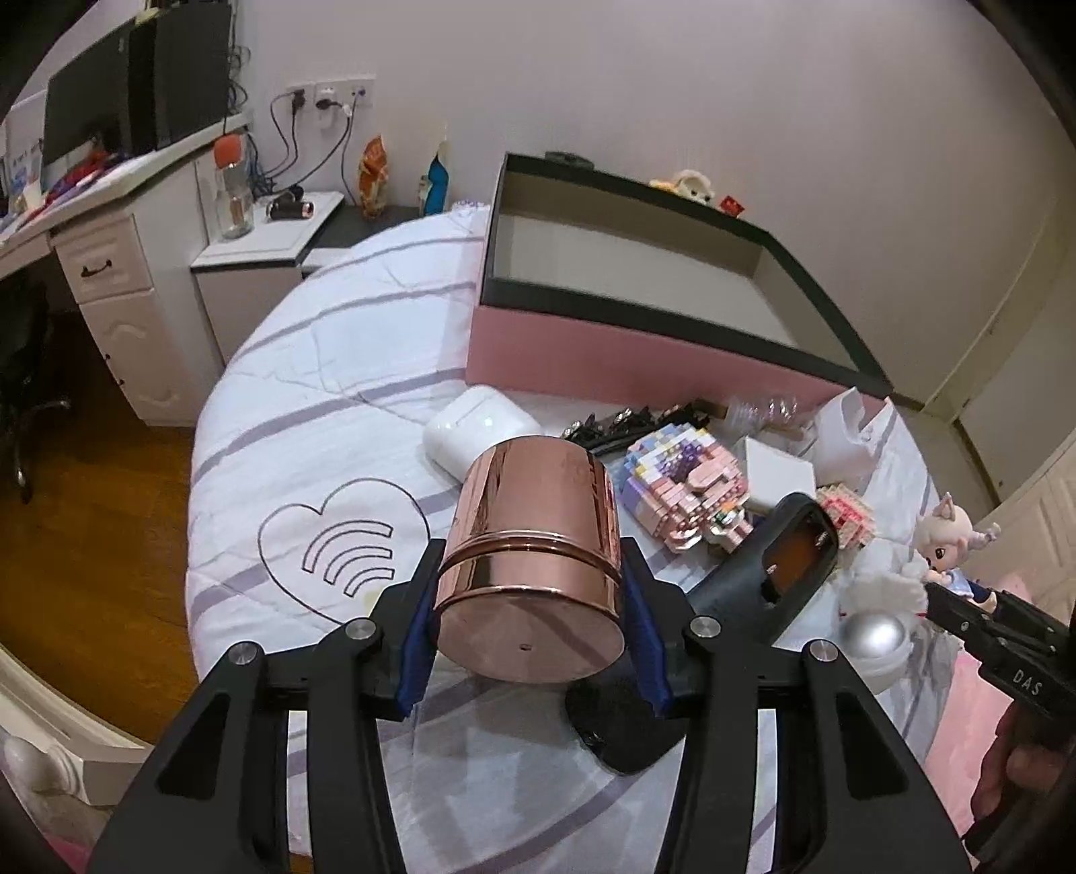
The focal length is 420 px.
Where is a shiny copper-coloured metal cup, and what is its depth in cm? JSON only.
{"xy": [528, 587], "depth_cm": 7.6}
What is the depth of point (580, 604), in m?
0.077
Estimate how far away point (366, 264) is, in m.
0.244
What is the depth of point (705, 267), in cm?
35.3
